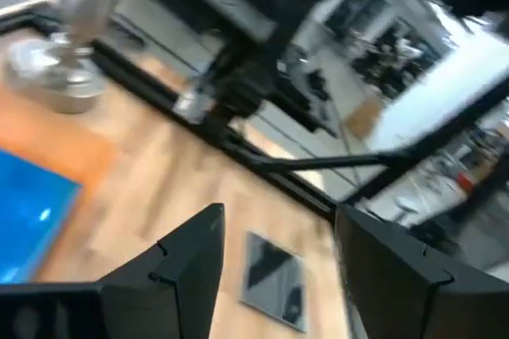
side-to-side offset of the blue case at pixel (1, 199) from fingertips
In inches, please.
left 10.0
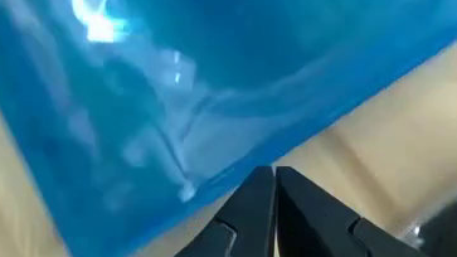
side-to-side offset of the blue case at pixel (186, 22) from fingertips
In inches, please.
left 1.1
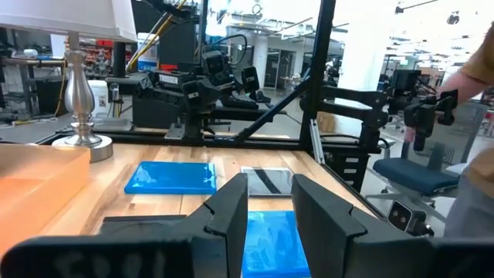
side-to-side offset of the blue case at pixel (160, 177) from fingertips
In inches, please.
left 7.2
